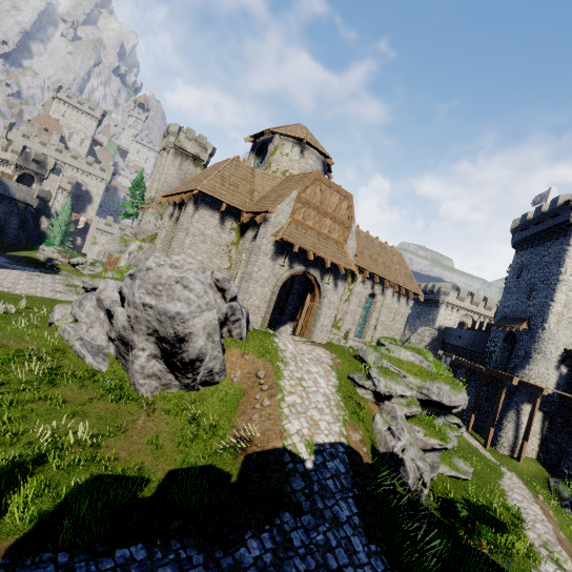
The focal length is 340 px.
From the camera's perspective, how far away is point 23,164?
58689 millimetres

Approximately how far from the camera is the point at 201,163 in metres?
59.2

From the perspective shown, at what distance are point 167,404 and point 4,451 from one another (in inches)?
192

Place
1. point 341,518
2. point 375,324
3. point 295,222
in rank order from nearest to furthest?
point 341,518 < point 295,222 < point 375,324

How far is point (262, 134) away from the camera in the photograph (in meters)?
22.2

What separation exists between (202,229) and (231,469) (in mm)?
12266

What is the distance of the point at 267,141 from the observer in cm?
2248

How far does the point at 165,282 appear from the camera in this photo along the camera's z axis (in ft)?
39.6

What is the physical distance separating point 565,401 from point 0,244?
7360cm

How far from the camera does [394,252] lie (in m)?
29.8

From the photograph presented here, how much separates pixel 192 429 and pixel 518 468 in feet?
82.4

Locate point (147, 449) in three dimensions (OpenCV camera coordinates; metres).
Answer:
(-4.33, 5.11, 10.67)

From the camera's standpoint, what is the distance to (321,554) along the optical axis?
25.3 ft

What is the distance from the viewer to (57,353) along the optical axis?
49.1ft

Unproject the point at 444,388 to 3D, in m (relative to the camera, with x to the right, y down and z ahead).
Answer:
(8.15, 5.25, 17.16)

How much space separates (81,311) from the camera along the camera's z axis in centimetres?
1791

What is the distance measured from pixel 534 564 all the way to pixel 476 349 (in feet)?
116

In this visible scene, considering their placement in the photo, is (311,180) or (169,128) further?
(169,128)

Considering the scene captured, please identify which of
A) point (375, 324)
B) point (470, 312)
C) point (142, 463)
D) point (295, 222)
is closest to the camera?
point (142, 463)

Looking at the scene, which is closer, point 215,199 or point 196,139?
point 215,199

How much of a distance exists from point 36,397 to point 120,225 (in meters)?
76.7

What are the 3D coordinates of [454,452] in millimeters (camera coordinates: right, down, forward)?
(9643, 9488, 19032)

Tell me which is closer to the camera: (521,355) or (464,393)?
(464,393)
